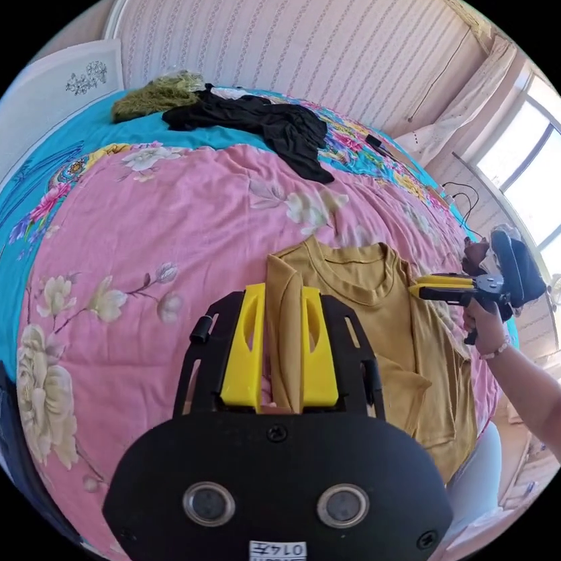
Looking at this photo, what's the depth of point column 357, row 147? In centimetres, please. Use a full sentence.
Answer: In this image, the depth of point column 357, row 147 is roughly 77.9 centimetres.
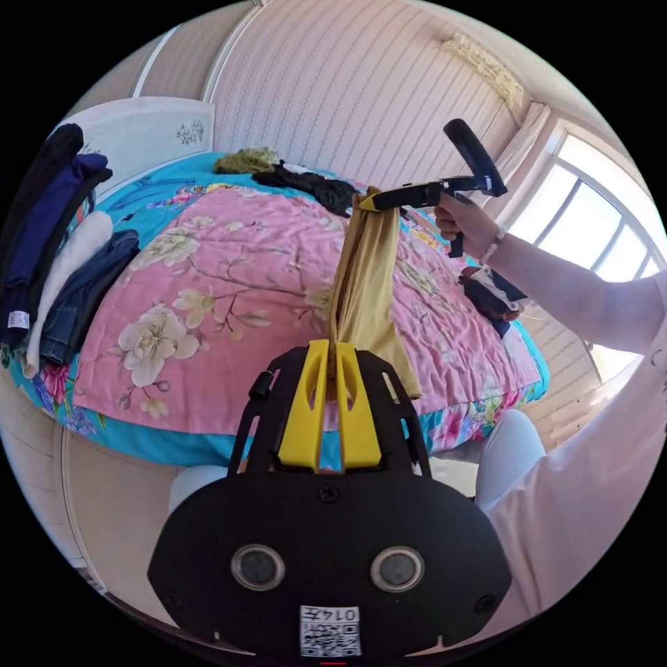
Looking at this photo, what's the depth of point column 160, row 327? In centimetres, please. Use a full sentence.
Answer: In this image, the depth of point column 160, row 327 is roughly 24.5 centimetres.
